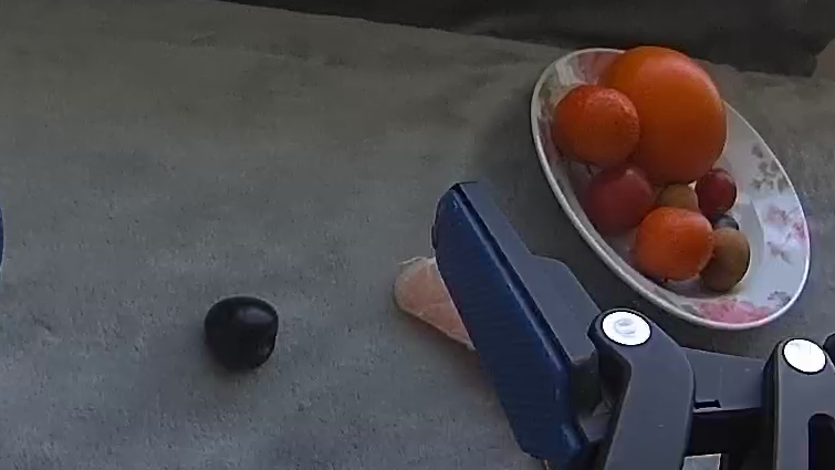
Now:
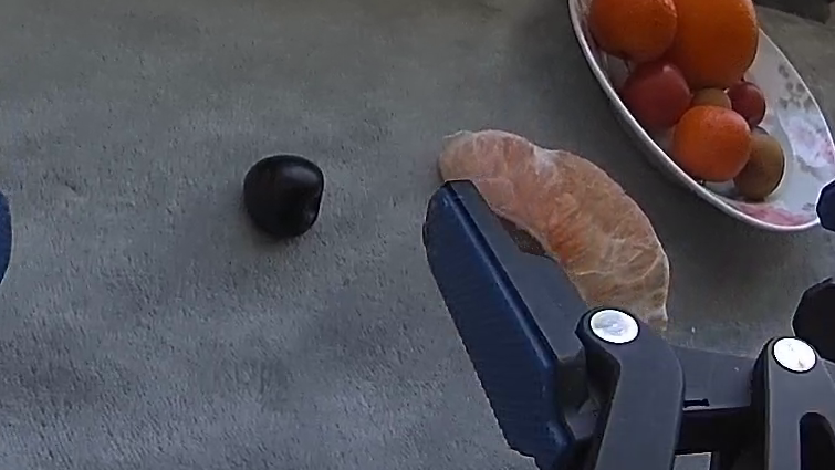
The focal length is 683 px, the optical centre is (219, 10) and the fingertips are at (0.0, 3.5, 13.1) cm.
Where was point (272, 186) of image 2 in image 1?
[229, 326]
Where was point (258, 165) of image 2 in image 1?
[216, 306]
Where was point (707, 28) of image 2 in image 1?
[672, 128]
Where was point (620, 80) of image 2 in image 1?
[583, 186]
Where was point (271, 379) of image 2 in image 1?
out of view
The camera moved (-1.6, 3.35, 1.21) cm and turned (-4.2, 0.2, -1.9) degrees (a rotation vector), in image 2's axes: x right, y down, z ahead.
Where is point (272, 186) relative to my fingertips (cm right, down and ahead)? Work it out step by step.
Same point in image 1: (229, 326)
Lens distortion: too large to triangulate
Depth ~ 19.0 cm
Right of the camera = (x - centre x) * depth / focal length = (272 - 219) * 19.0 / 683 = 1.5 cm
Down from the camera = (y - centre y) * depth / focal length = (186 - 10) * 19.0 / 683 = 4.9 cm
Offset = (right, down, depth) - fingertips = (1.5, 4.9, 19.0) - (0.0, 3.5, 13.1) = (1.5, 1.4, 5.9) cm
Would the fingertips close on that exact spot? no
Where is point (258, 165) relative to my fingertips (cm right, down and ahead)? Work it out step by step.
Same point in image 1: (216, 306)
Lens distortion: too large to triangulate
Depth ~ 19.8 cm
Right of the camera = (x - centre x) * depth / focal length = (258 - 219) * 19.8 / 683 = 1.1 cm
Down from the camera = (y - centre y) * depth / focal length = (165 - 10) * 19.8 / 683 = 4.5 cm
Offset = (right, down, depth) - fingertips = (1.1, 4.5, 19.8) - (0.0, 3.5, 13.1) = (1.1, 1.0, 6.7) cm
Would the fingertips close on that exact spot? no
